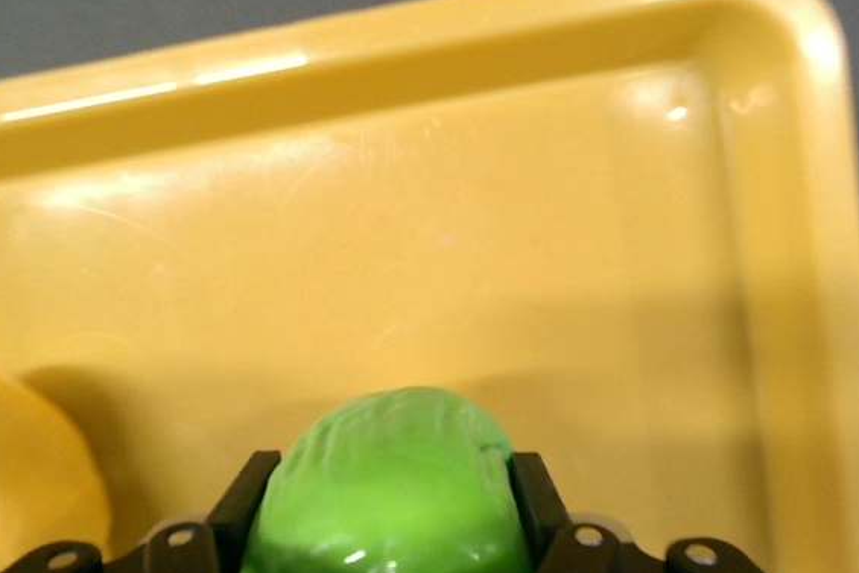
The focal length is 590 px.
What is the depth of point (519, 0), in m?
0.17
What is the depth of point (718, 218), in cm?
20.0
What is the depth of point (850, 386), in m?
0.18
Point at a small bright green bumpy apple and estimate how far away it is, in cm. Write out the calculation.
Position in the image: (383, 519)
Edges: (256, 514), (517, 514)
Size in pixels = 517 - 256 = 261 px
Physical size ≈ 5.6 cm
Depth = focal length × physical size / size in pixels = 590 × 5.6 / 261 = 12.7 cm
